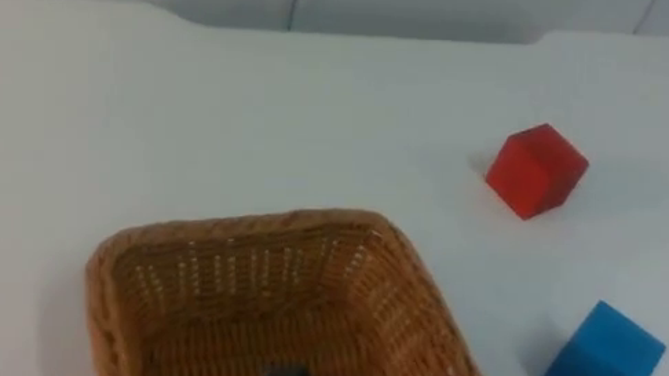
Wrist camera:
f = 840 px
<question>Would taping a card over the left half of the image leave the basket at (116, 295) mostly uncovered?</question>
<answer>No.</answer>
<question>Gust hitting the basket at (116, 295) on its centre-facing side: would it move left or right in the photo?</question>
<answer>Left.</answer>
